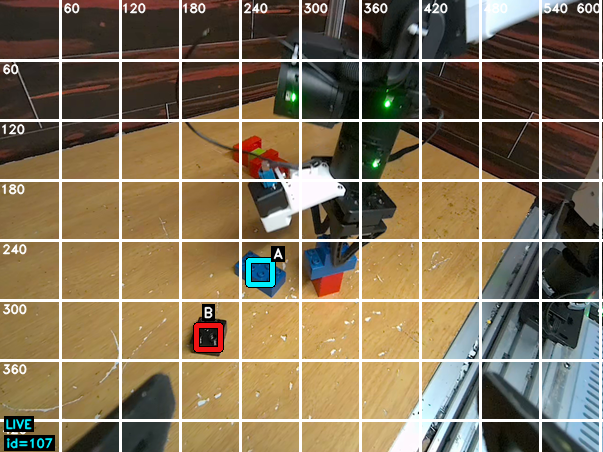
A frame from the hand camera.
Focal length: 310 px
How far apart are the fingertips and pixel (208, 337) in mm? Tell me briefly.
282mm in a straight line.
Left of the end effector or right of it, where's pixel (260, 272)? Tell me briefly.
For pixel (260, 272), it's left.
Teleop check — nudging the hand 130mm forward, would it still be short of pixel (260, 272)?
yes
